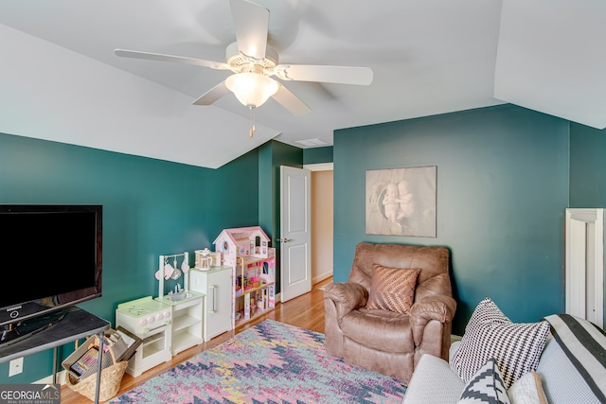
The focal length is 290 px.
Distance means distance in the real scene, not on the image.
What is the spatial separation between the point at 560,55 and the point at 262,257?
11.0ft

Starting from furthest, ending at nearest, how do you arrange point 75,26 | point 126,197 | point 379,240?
1. point 379,240
2. point 126,197
3. point 75,26

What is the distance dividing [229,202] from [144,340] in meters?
1.82

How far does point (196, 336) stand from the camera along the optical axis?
2982 millimetres

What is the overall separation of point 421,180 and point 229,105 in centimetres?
213

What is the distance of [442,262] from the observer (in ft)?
9.06

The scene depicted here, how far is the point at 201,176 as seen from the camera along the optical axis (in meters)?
3.45

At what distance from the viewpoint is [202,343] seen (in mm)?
2945

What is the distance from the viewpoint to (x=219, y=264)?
3.36 metres

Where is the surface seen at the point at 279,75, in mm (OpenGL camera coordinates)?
(-124, 677, -1538)

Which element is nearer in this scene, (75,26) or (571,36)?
(571,36)

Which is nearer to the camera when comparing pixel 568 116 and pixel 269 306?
pixel 568 116

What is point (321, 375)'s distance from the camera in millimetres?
2355

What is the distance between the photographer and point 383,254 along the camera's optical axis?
3.01 meters

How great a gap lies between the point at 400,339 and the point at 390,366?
266 millimetres

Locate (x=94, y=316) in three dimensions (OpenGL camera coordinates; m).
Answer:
(-1.42, -0.78, -1.95)

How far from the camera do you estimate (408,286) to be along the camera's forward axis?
8.53ft

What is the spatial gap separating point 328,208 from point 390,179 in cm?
265

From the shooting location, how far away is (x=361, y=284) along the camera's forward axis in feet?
9.62

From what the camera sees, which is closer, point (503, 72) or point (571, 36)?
point (571, 36)

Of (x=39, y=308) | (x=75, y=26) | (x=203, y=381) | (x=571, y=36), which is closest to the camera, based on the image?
(x=571, y=36)

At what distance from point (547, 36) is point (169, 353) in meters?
3.41

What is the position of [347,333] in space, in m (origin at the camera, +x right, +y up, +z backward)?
(0.38, -1.12, -2.44)
